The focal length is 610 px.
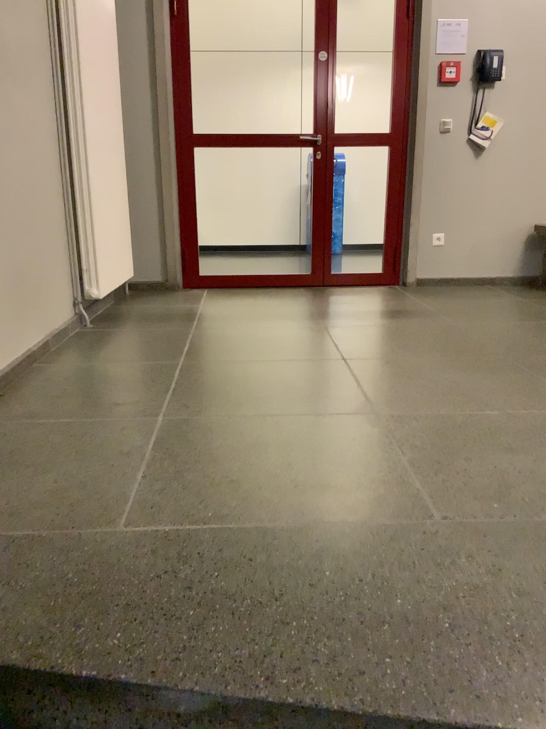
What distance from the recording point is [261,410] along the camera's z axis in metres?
2.07

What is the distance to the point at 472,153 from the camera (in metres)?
4.40

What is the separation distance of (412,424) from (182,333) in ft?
5.11

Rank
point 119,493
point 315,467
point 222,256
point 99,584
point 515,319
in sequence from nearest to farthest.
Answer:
point 99,584 → point 119,493 → point 315,467 → point 515,319 → point 222,256

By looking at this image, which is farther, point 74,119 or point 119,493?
point 74,119

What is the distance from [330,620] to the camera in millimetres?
1062

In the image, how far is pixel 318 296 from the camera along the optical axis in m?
4.25

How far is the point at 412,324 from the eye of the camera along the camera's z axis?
3332 millimetres

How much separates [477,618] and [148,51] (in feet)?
13.6

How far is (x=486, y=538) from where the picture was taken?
131 centimetres

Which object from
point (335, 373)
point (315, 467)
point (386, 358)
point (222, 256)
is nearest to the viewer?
point (315, 467)

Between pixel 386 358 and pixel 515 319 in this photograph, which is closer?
pixel 386 358

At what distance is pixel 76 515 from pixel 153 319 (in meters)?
2.19

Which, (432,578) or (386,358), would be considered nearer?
(432,578)

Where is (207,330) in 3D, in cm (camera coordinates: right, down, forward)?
(-34, -14, 322)

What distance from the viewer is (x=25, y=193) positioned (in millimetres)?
2578

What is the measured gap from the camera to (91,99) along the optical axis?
131 inches

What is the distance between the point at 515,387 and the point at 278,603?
151 centimetres

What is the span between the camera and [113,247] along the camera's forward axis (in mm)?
3723

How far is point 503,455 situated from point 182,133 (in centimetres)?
340

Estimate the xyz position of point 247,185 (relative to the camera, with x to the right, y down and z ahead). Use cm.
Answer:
(-19, -130, 461)

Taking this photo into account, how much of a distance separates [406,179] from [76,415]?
3.24m

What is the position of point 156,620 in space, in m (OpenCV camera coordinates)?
(-0.20, 0.46, 1.06)
